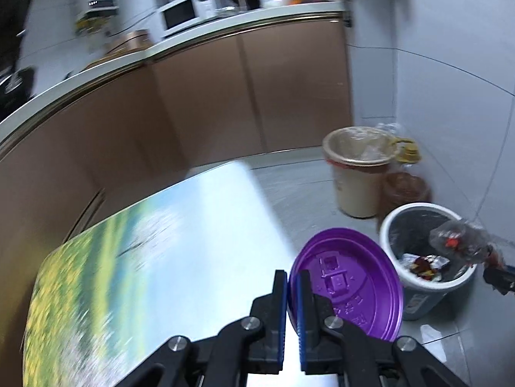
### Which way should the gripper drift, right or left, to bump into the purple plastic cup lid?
right

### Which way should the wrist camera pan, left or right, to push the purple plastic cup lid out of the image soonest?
left

